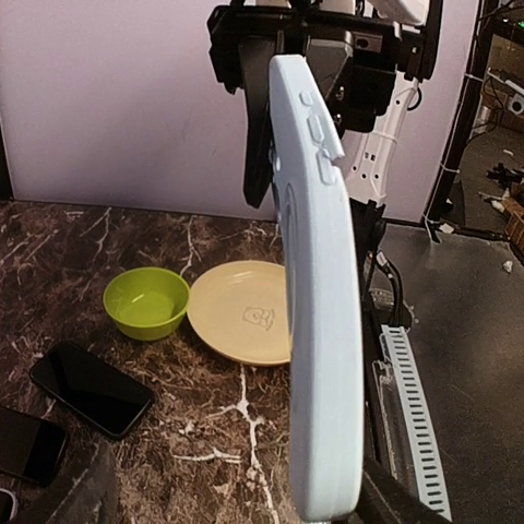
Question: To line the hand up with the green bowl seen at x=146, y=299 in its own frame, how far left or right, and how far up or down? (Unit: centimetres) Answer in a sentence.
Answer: The in-plane displacement from the gripper axis to the green bowl seen at x=146, y=299 amounts to 9.8 cm left and 16.7 cm down.

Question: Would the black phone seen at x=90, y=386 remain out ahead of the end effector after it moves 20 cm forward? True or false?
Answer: true

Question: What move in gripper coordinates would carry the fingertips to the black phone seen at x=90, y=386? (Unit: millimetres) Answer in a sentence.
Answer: Measured from the fingertips in the gripper's own frame, the black phone seen at x=90, y=386 lies 147 mm left, 205 mm down and 245 mm forward.

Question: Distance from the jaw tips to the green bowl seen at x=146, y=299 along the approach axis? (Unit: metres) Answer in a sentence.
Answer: The green bowl seen at x=146, y=299 lies ahead of the gripper tips, along the gripper axis, by 0.386 m.

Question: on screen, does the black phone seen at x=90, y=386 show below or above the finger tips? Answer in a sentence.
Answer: In the 2D image, the black phone seen at x=90, y=386 is above the finger tips.

